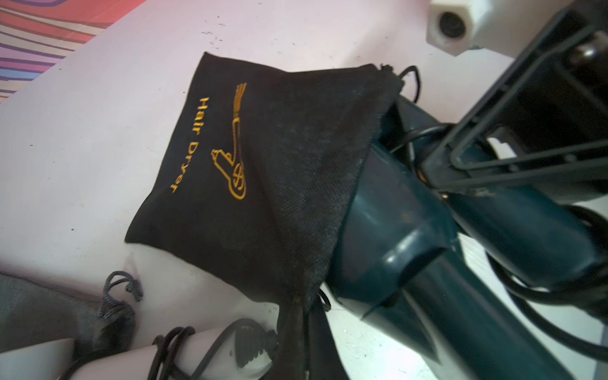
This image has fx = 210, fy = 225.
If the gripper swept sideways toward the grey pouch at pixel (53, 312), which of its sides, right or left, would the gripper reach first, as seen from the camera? right
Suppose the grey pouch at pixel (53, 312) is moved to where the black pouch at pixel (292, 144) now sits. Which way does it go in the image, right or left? right
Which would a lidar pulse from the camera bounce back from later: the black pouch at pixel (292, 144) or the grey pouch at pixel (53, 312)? the grey pouch
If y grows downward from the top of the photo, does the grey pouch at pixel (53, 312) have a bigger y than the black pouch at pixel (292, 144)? yes
